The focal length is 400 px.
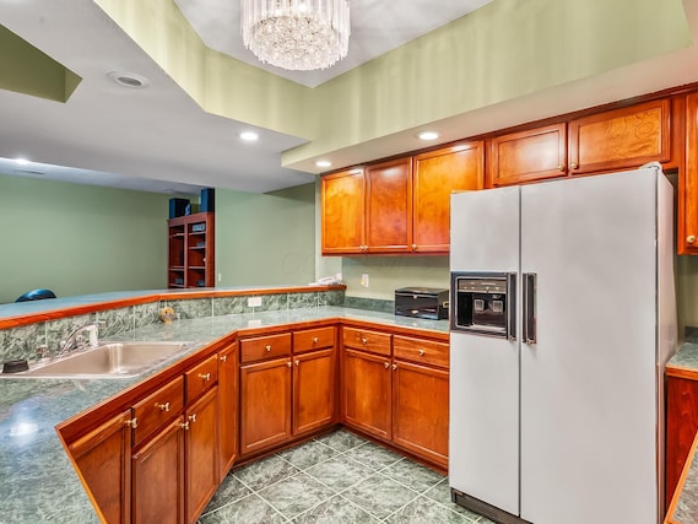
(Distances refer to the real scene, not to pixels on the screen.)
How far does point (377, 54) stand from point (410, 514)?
107 inches

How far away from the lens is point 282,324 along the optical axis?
2.74 m

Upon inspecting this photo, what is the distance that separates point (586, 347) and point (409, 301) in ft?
4.59

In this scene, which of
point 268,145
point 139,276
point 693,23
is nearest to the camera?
point 693,23

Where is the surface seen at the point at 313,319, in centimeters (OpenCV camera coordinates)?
(-26, 42, 293)

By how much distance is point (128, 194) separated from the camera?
23.1ft

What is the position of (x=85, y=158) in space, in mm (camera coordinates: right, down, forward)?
(-2260, -884, 3479)

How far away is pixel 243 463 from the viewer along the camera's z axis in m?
2.59

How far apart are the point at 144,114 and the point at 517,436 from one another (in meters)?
2.74

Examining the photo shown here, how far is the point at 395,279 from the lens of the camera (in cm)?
342

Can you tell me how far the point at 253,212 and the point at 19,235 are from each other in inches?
143

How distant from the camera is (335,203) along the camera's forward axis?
352cm

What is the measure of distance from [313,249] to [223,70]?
2.25 m

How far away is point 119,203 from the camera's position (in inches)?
274

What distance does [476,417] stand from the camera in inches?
81.1

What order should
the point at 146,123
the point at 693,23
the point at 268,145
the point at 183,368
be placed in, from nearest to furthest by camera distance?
the point at 693,23 < the point at 183,368 < the point at 146,123 < the point at 268,145

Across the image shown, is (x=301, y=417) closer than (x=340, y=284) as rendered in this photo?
Yes

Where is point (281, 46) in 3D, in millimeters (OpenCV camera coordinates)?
(-299, -963, 1787)

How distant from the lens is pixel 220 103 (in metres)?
2.50

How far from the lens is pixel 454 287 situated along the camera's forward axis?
7.06 ft

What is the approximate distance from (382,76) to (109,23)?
1.58m

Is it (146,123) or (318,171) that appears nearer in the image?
(146,123)
